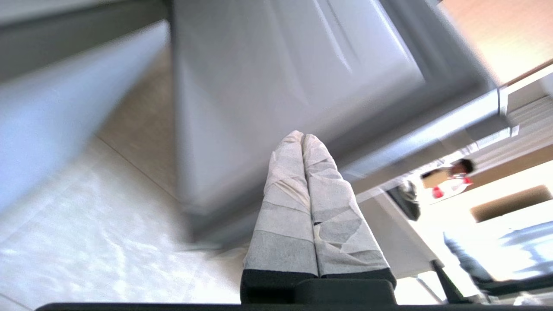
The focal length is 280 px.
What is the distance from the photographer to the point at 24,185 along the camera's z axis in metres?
0.572

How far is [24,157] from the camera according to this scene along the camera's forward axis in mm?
472

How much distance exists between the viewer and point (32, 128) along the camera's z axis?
1.399ft

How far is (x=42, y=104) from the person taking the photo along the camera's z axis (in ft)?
1.330

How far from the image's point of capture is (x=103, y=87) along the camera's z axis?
571 mm

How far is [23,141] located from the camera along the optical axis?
16.90 inches

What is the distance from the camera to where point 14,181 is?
1.660 feet

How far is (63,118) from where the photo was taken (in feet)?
1.652
